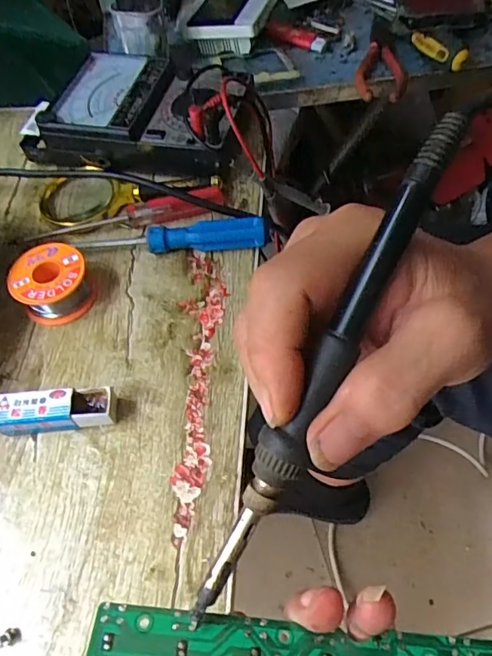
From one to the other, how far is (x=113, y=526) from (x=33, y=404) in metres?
0.089

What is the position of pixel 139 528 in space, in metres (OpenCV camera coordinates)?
(-0.060, 0.114, 0.288)

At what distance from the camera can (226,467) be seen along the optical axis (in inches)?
11.91

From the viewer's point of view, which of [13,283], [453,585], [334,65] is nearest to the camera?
[13,283]

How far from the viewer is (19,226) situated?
16.79 inches

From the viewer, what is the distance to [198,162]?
42.0cm

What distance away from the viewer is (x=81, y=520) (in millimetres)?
292

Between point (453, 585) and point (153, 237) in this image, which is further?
point (453, 585)

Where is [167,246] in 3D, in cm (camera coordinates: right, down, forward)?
(-6.0, -6.2, 38.6)

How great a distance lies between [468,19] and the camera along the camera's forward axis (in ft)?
1.674

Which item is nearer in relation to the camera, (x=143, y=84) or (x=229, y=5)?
(x=143, y=84)

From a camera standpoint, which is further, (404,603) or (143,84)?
(404,603)

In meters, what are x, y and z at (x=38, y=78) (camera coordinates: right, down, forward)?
(-0.235, -0.284, 0.576)

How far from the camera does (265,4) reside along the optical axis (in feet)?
1.844

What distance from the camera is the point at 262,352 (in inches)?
6.73

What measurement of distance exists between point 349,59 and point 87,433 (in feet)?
1.570

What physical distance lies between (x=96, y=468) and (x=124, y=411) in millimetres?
39

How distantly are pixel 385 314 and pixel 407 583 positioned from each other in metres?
0.622

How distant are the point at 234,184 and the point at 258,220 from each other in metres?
0.071

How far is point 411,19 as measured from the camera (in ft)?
1.675

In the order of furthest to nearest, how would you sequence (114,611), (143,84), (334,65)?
(334,65) > (143,84) > (114,611)

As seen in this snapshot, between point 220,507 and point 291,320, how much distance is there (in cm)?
16.4

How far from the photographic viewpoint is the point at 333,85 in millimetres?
527
